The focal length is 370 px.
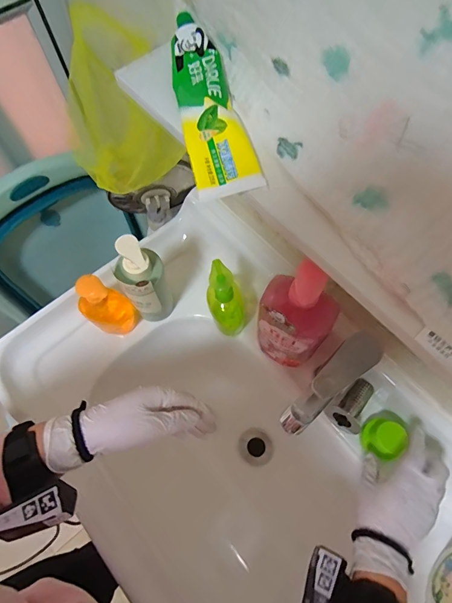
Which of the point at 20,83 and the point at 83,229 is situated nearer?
the point at 20,83

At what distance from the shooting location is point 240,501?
0.667 meters

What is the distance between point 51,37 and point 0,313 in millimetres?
713

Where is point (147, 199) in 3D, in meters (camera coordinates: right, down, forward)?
(-0.139, -0.180, 0.648)

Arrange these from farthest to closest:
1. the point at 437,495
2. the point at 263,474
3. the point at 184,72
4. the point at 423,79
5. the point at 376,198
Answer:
the point at 263,474 → the point at 437,495 → the point at 184,72 → the point at 376,198 → the point at 423,79

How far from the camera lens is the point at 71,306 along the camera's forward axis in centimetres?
64.3

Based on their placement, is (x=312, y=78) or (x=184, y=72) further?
(x=184, y=72)

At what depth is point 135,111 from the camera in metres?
0.541

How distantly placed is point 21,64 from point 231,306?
645 mm

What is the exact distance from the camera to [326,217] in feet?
1.013

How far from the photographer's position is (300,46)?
10.83 inches

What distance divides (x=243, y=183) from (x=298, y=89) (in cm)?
8.6

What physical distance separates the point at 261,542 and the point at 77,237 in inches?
35.84

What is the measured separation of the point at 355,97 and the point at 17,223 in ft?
2.664

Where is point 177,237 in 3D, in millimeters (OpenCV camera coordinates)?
(-92, -123, 703)

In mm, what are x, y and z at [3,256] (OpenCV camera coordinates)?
(-540, -109, 889)

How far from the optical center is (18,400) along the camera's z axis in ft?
2.030

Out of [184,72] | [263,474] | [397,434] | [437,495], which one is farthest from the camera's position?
[263,474]

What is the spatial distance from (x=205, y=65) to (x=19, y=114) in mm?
685

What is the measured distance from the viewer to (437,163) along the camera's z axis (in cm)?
23.6

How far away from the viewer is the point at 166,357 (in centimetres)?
68.0

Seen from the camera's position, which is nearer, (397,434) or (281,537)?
(397,434)

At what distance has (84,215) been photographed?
3.375ft
